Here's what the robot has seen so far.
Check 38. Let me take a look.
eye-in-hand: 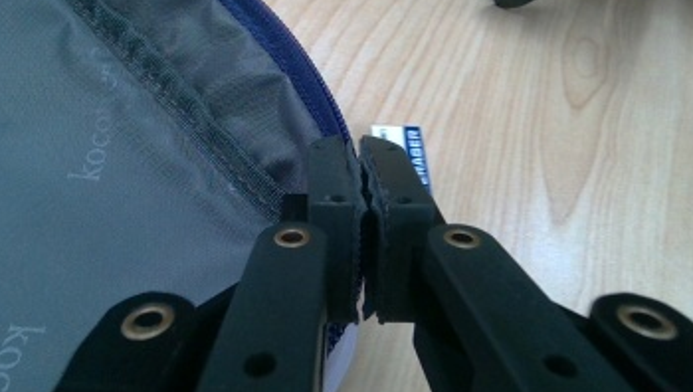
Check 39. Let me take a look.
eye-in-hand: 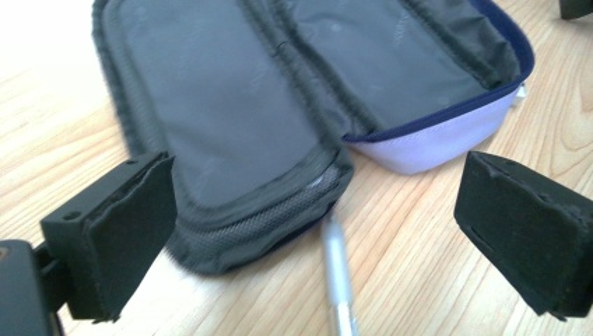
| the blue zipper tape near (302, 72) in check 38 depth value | 0.130 meters |
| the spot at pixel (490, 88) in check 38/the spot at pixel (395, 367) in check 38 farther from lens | The spot at pixel (490, 88) in check 38 |
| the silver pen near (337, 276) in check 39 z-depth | 0.147 meters |
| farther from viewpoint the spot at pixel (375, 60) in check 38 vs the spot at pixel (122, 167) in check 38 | The spot at pixel (375, 60) in check 38 |
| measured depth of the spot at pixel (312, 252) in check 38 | 0.072 meters |
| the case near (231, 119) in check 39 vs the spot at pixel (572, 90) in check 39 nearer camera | The case near (231, 119) in check 39 |
